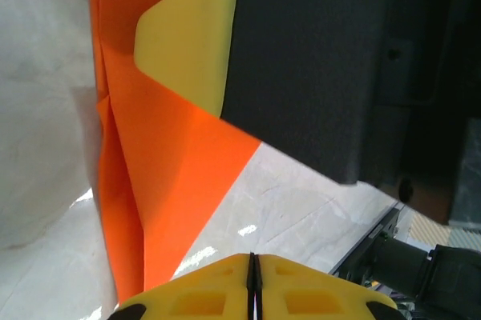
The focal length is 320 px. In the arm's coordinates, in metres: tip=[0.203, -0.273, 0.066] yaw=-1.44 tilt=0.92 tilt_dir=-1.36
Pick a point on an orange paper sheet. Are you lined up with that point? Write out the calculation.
Orange paper sheet: pixel (171, 158)
Going straight down, the gripper lands at: (152, 214)
Error right in the image: about 0.012 m
Error up in the image: about 0.020 m
Image right, in the arm's axes = (cos(yaw), sin(yaw)) = (cos(-1.44), sin(-1.44)) = (0.130, -0.991)
Image up, in the arm's axes = (-sin(yaw), cos(yaw)) = (0.991, 0.130)
Move = error right * image right + error up * image up = 0.012 * (0.130, -0.991) + 0.020 * (0.991, 0.130) = (0.021, -0.009) m
Target = tip + move = (0.203, -0.273) + (0.021, -0.009) = (0.224, -0.282) m
Length of the move = sqrt(0.021^2 + (-0.009)^2) = 0.023 m
Lined up (within 0.02 m)? 0.023 >= 0.02, so no
